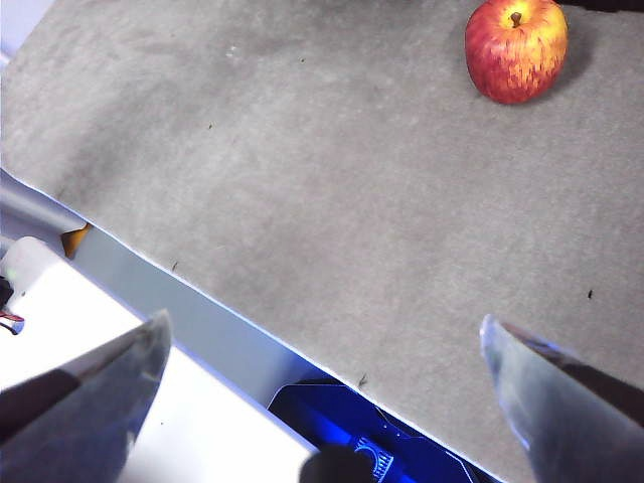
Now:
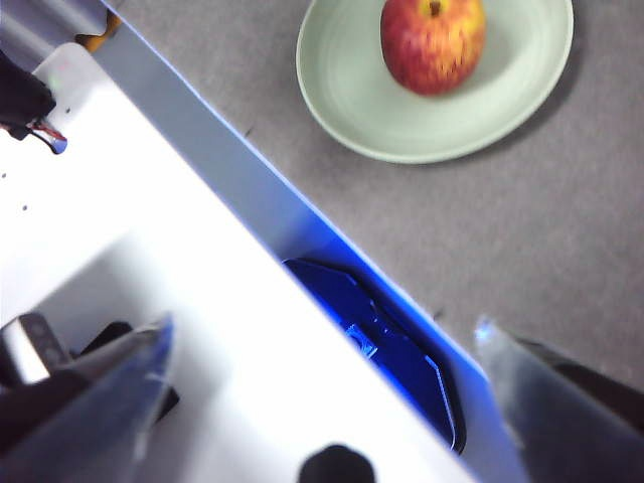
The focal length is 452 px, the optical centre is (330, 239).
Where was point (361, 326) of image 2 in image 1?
[371, 437]
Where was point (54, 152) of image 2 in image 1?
[14, 333]
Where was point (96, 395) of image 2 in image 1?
on the gripper
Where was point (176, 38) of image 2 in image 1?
[108, 209]
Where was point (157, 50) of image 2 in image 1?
[93, 223]
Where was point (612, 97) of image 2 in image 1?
[453, 157]
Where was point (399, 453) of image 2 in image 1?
out of view
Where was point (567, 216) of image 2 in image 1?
[445, 262]
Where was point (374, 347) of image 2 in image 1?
[390, 457]
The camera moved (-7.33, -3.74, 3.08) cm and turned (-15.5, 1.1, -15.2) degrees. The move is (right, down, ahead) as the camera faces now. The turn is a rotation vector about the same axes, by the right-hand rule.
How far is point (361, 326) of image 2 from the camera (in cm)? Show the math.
Match in image 1: (371, 437)
Lens distortion: small
Corrected for the turn = (371, 437) rotated by (15.5, -1.1, 15.2) degrees = (326, 307)
Parallax in x = 326 − 361 = -35 px
Pixels from centre = 326 − 330 = -4 px
Depth = (focal length × move right − pixels from centre × move ahead) ÷ parallax = (452 × (-7.33) − (-4) × 3.08) ÷ (-35) = (-3313.16 − (-12.32)) ÷ (-35) = -3300.84 ÷ (-35) = 94.3 cm
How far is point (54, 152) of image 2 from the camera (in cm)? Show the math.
Match in image 1: (14, 333)
Lens distortion: small
Corrected for the turn = (14, 333) rotated by (15.5, -1.1, 15.2) degrees = (2, 122)
Parallax in x = 2 − 54 = -52 px
Pixels from centre = 2 − 330 = -328 px
Depth = (focal length × move right − pixels from centre × move ahead) ÷ parallax = (452 × (-7.33) − (-328) × 3.08) ÷ (-52) = (-3313.16 − (-1010.24)) ÷ (-52) = -2302.92 ÷ (-52) = 44.3 cm
